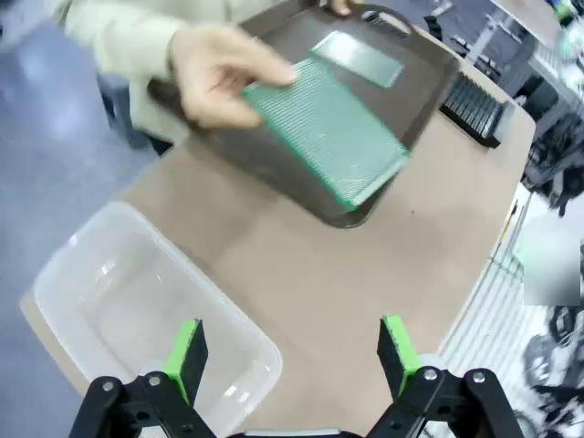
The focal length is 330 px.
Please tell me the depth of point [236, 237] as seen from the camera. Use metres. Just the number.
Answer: 0.523
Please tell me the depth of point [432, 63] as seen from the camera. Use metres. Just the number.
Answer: 0.468
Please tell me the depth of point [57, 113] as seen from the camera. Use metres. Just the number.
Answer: 1.521
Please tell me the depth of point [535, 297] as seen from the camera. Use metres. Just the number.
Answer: 0.719
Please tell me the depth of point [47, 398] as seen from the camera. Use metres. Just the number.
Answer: 1.028
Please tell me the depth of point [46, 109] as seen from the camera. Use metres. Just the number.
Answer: 1.524
